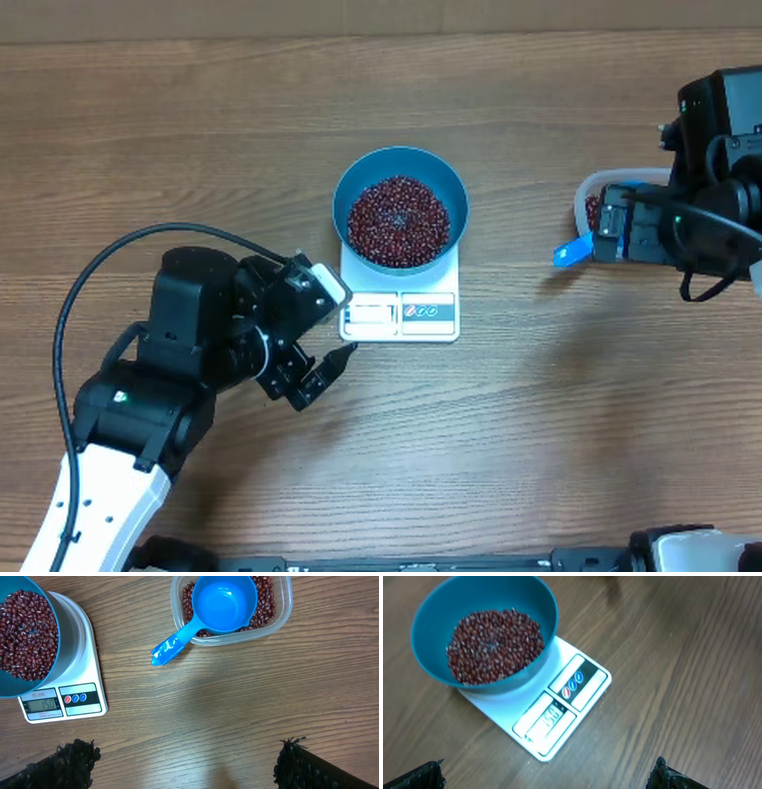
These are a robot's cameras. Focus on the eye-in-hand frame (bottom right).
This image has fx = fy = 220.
From the end effector fingertips to the beans located at (493, 643) it is 9 inches.
From the end effector fingertips to the scale located at (496, 708) it is 8 inches.
